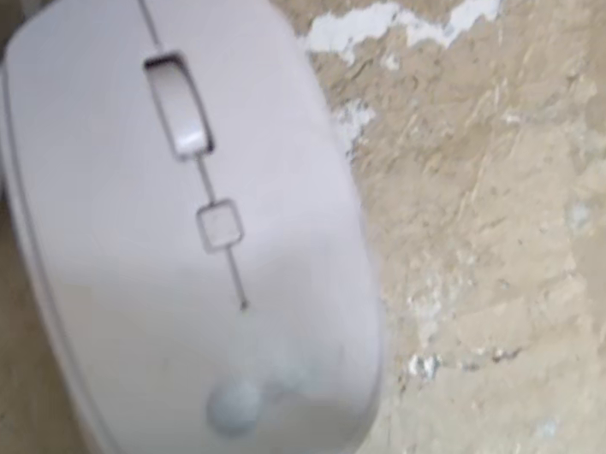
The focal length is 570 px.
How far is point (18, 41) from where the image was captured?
0.087 metres

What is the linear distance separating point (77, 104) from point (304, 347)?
51mm

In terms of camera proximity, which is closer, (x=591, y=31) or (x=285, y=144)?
(x=285, y=144)

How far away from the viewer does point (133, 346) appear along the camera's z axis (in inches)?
3.36

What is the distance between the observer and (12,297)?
103 millimetres

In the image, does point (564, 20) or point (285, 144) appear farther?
point (564, 20)

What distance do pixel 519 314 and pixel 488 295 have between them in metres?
0.011

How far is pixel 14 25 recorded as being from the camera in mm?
100

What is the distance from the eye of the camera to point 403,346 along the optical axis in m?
0.141

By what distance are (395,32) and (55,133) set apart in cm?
8.1

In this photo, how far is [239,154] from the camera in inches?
3.67

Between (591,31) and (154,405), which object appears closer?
(154,405)

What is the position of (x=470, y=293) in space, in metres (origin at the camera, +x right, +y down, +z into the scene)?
(0.041, 0.016, 0.148)

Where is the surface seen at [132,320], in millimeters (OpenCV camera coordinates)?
(-26, 13, 85)

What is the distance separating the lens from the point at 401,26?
13.4cm

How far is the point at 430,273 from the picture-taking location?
14.3 centimetres

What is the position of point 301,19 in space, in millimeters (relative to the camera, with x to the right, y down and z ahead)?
(-1, -41, 124)

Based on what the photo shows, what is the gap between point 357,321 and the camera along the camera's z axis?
102 mm

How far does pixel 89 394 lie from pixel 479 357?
10.2 centimetres

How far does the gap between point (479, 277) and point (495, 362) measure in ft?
0.072

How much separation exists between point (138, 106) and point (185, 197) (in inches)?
0.60
